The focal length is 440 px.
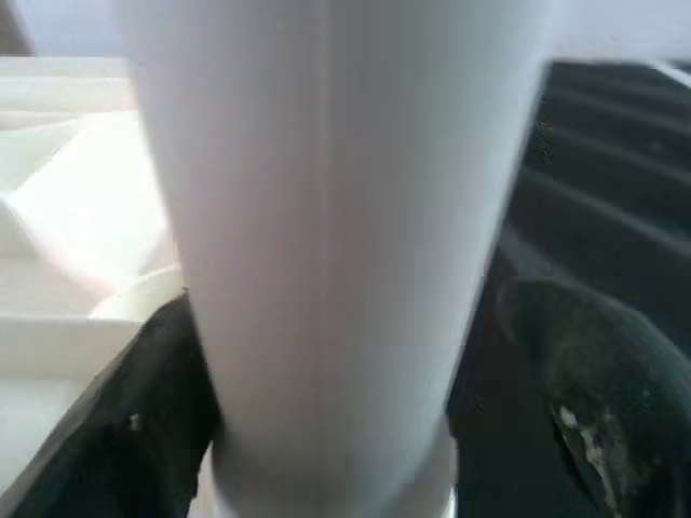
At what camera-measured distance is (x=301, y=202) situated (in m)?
0.048

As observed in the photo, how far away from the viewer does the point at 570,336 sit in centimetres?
7.3

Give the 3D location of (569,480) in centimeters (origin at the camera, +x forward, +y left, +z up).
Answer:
(6.7, -3.4, -3.5)

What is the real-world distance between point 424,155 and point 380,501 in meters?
0.052

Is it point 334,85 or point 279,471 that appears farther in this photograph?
point 279,471

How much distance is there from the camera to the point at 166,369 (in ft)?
0.206

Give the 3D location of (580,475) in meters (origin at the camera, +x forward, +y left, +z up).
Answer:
(0.067, -0.036, -0.034)

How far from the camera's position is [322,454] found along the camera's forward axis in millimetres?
61

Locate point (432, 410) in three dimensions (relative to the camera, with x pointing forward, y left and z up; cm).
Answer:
(6.7, -1.3, -2.4)

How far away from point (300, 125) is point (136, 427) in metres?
0.045

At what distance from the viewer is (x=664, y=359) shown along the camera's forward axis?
2.40 inches

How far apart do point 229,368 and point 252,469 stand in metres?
0.019

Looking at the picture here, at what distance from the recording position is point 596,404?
63 millimetres

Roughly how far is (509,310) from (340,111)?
6.3 cm

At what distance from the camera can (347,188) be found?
1.84 inches

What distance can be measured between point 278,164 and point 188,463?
0.151ft

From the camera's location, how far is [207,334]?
0.205ft

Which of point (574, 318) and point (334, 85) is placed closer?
point (334, 85)

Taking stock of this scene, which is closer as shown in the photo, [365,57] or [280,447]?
[365,57]

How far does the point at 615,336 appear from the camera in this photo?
0.066 m
